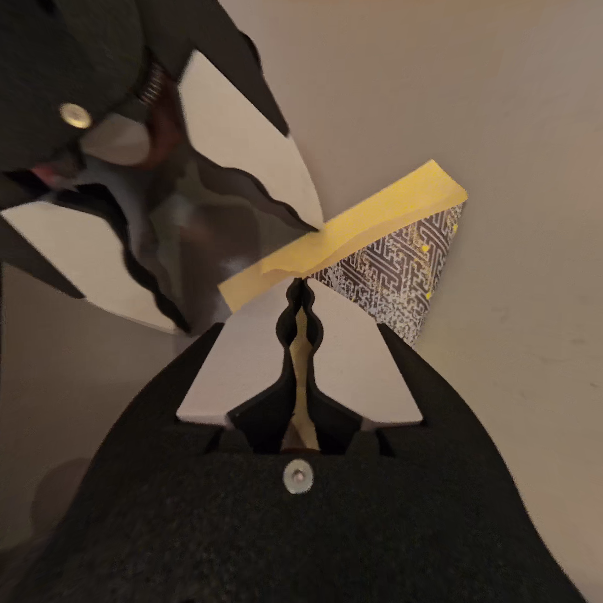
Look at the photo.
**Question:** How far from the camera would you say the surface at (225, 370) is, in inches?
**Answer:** Depth: 3.0 in.

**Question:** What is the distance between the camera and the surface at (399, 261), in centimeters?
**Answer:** Around 11.6 cm.

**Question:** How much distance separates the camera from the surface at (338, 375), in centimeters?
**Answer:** 7.5 cm from the camera.

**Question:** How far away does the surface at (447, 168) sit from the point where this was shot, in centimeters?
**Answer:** It's 15.4 cm away.

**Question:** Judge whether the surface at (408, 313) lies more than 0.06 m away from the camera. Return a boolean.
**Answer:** true

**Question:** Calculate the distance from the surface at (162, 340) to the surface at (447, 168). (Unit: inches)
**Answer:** It comes to 8.2 in.

